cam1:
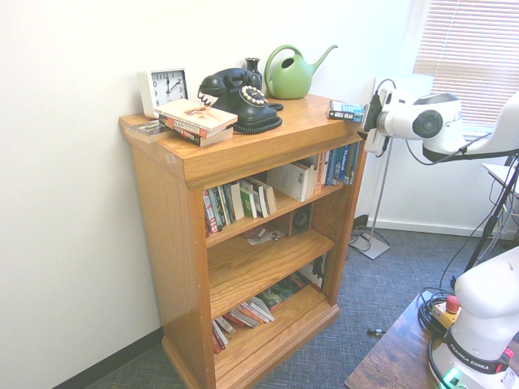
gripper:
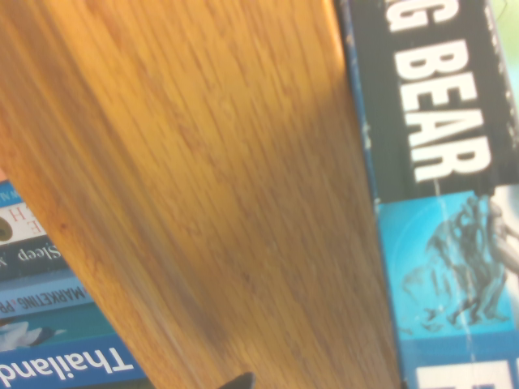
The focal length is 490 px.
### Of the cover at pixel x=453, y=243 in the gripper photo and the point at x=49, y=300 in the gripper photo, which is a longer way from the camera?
point at x=49, y=300 in the gripper photo

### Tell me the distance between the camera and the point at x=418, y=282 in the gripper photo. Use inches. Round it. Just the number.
3

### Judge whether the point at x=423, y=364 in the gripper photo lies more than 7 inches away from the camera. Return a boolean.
False

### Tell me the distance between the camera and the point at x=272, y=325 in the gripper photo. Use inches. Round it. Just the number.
6

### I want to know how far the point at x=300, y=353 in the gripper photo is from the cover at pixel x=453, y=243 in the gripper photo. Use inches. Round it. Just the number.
3

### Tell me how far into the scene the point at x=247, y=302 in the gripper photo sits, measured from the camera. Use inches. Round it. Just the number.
6

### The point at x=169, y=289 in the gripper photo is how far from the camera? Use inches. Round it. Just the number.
6

